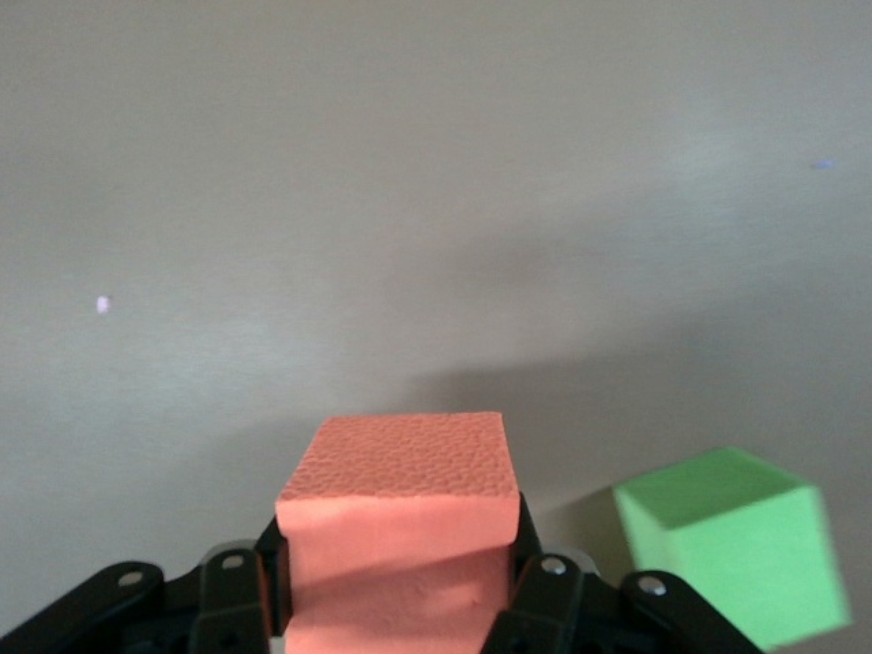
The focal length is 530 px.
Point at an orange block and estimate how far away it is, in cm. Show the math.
Location: (398, 504)
Opposite edges: (282, 533), (515, 533)
Apparent size = 515 - 282 = 233 px
Actual size ≈ 5.7 cm
Depth = focal length * actual size / apparent size = 530 * 5.7 / 233 = 13.0 cm
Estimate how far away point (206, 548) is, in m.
0.26
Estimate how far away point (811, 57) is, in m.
0.26
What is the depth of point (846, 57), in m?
0.26
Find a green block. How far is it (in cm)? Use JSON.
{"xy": [725, 521], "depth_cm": 20.7}
